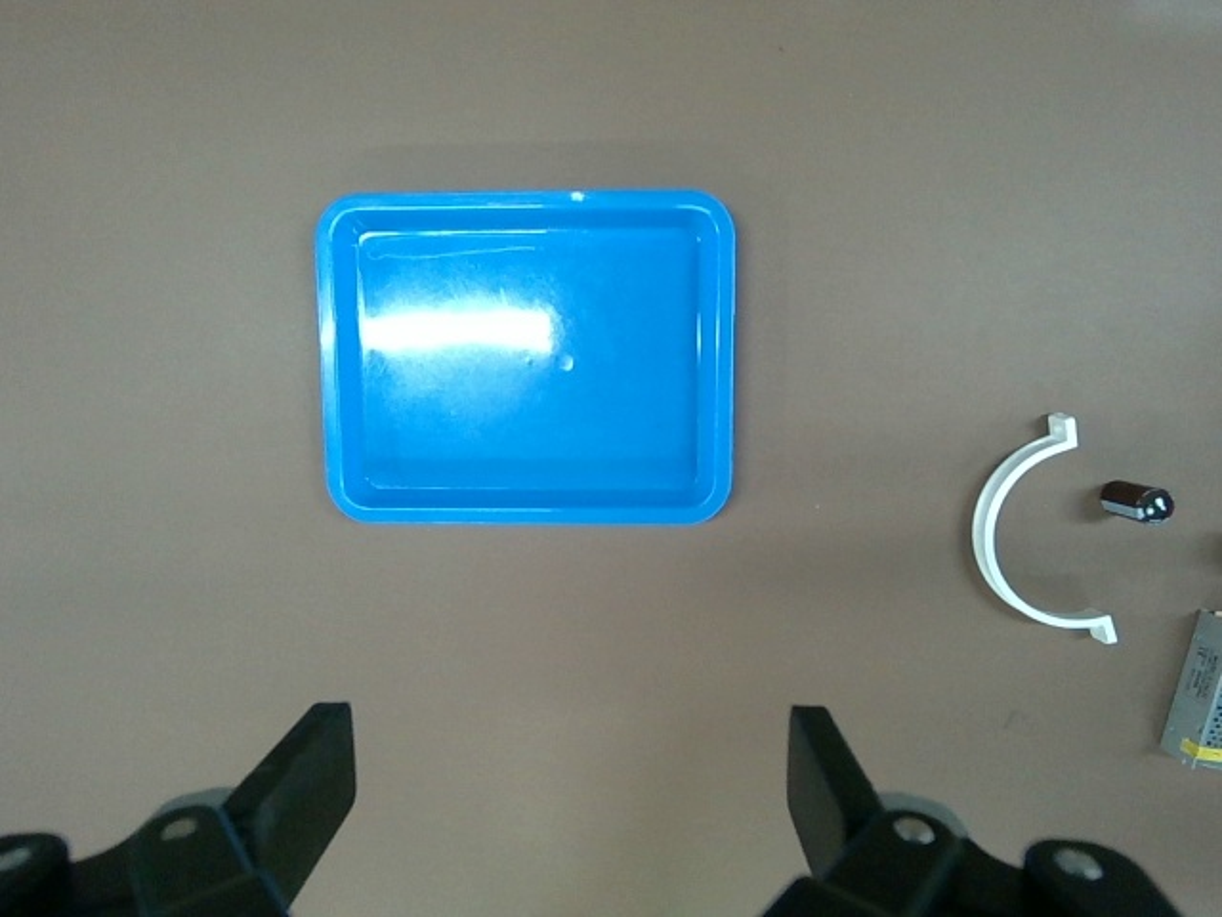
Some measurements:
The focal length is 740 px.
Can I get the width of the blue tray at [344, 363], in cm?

About 33.3 cm across.

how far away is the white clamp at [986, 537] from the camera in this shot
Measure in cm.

I'd estimate 60.9 cm.

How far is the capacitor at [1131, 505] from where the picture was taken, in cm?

58.7 cm from the camera.

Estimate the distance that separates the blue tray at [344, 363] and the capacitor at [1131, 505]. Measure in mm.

Just about 647 mm.

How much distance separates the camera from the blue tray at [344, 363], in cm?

Around 61.0 cm.

